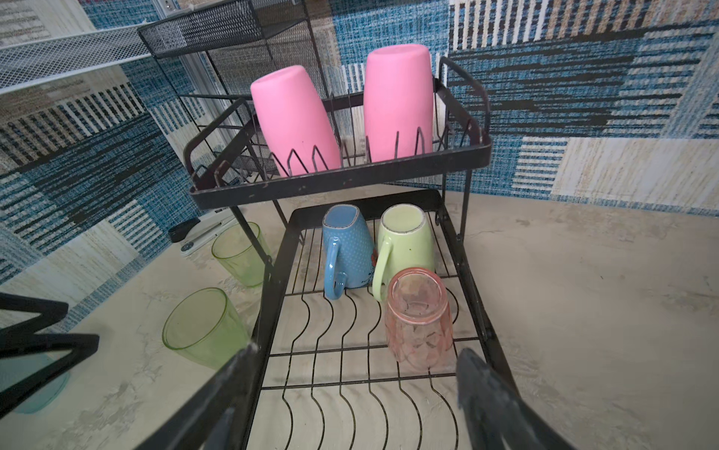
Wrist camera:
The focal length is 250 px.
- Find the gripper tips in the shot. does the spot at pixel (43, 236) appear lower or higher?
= higher
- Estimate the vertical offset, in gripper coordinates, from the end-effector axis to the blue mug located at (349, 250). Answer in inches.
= 4.2 down
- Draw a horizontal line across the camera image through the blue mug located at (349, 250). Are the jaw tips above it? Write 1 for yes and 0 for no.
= 0
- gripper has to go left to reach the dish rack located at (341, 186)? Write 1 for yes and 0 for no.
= 1
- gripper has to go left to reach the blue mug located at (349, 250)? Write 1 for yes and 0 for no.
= 1
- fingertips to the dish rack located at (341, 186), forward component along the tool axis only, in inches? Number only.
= 5.7
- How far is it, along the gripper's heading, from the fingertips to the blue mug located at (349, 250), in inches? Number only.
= 9.7
